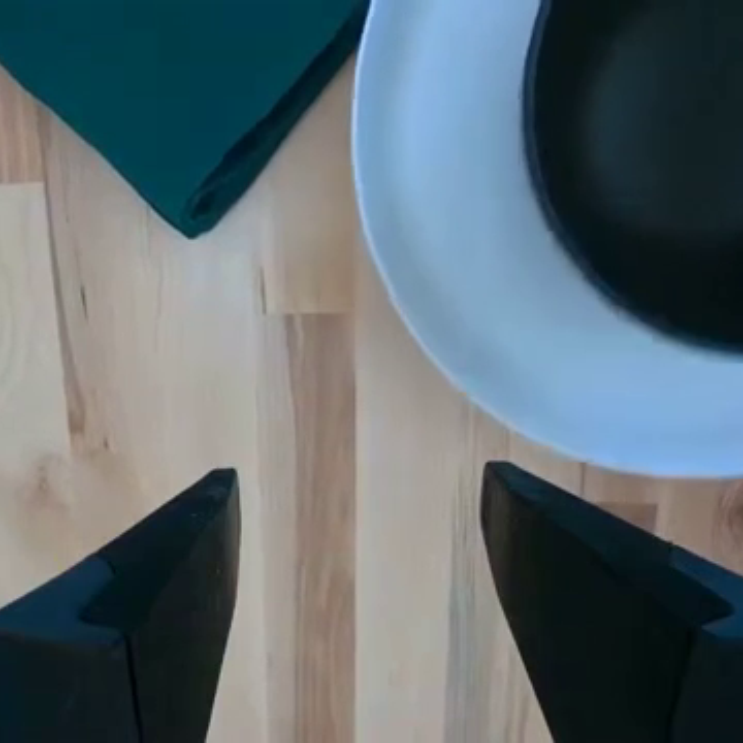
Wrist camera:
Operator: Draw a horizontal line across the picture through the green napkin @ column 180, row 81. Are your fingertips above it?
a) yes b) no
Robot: b
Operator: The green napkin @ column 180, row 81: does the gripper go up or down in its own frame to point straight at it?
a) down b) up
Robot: b
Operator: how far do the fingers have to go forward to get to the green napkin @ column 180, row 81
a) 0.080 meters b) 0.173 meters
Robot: b
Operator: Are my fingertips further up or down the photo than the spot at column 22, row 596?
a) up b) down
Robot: a
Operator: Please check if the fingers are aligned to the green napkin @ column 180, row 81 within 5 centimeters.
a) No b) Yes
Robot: a
